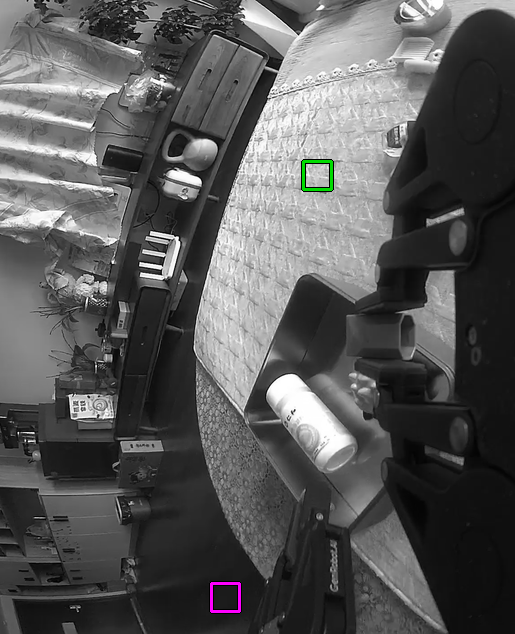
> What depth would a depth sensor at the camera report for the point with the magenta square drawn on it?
139.4 cm, roughly.
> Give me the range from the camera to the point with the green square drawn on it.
Estimated at 39.7 cm.
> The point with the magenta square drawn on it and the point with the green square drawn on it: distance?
~204.5 cm
